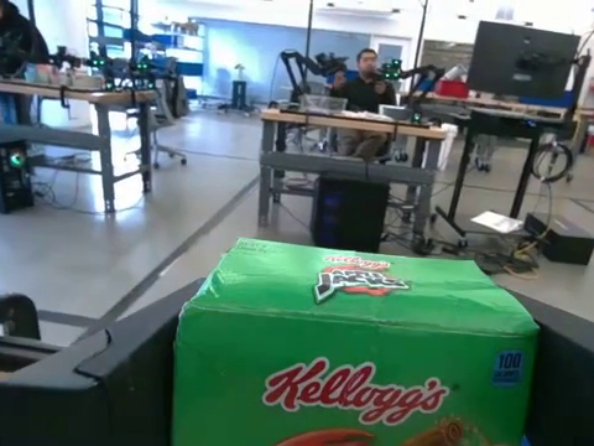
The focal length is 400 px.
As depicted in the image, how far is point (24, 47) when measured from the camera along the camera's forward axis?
9.985ft

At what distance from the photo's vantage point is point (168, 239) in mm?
2654

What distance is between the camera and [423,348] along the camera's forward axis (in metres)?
0.076

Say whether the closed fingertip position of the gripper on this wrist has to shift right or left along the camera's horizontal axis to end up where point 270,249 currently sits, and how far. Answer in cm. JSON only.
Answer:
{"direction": "left", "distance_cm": 2.0}

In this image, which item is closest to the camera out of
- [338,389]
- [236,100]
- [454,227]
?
[338,389]

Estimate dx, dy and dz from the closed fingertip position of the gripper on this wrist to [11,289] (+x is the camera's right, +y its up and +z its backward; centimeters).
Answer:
(-141.8, -30.7, -188.9)

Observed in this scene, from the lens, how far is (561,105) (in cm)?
296.6

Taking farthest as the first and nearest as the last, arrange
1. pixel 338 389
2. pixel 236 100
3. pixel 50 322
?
1. pixel 236 100
2. pixel 50 322
3. pixel 338 389

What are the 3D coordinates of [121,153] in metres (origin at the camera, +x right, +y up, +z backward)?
(-1.502, 0.600, -3.484)

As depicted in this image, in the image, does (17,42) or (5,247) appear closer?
(5,247)

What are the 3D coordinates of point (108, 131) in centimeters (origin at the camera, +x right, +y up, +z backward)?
(-137.3, 66.2, -295.5)

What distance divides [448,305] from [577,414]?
0.029 metres

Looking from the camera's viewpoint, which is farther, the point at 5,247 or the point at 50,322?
the point at 5,247

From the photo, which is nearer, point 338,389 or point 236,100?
point 338,389

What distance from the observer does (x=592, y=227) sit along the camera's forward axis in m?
3.556

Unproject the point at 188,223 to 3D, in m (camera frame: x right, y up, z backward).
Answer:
(-0.788, -0.005, -2.955)

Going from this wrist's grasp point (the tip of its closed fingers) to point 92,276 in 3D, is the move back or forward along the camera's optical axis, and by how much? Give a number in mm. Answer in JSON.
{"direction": "forward", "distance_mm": 2042}

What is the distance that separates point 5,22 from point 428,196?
3378 millimetres

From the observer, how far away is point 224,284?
0.265 feet

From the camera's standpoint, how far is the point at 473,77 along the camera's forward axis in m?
2.601

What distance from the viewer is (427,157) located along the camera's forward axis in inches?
108.36

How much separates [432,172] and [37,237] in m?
2.609

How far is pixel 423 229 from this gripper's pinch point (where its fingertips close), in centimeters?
291.3

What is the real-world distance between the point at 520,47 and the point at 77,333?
2985mm

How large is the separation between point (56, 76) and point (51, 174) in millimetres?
921

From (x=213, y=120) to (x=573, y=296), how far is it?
4796 mm

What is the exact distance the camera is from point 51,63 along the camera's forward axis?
10.291 ft
